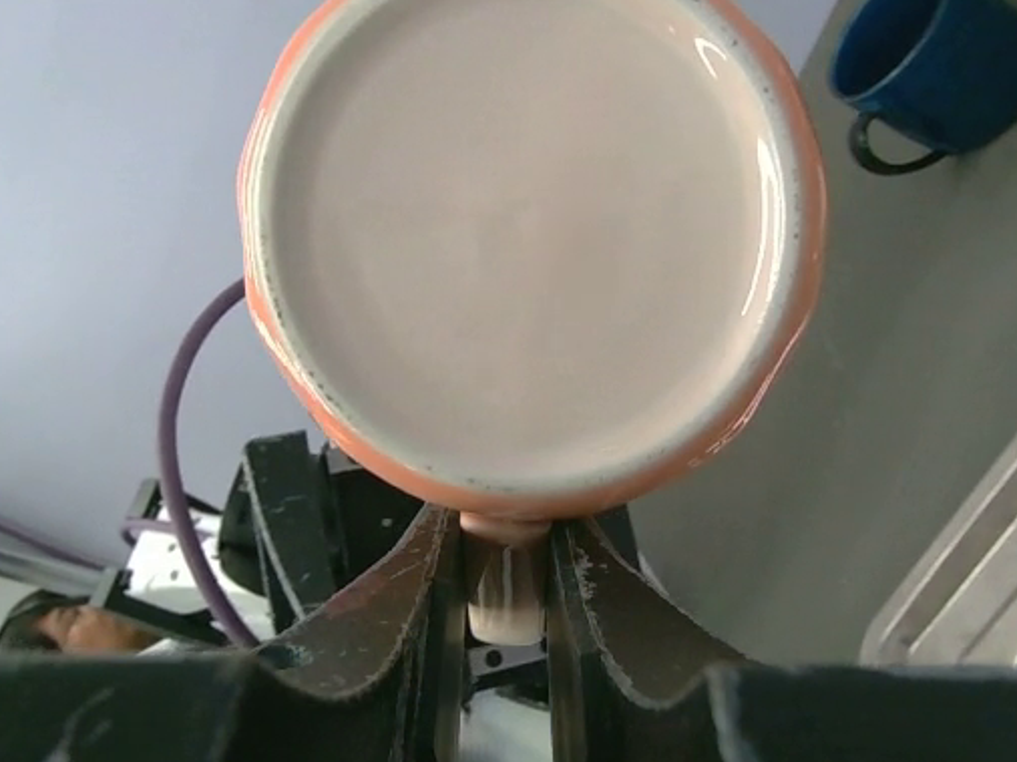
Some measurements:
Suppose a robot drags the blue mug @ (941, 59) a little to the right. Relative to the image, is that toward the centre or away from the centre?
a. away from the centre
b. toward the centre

a

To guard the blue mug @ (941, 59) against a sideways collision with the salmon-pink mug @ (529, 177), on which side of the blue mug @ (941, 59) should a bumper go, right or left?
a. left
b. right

a

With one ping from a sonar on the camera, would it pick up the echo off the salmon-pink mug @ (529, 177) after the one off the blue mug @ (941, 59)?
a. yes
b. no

b

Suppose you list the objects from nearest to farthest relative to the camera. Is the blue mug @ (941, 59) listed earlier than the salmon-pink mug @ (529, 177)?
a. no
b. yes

a

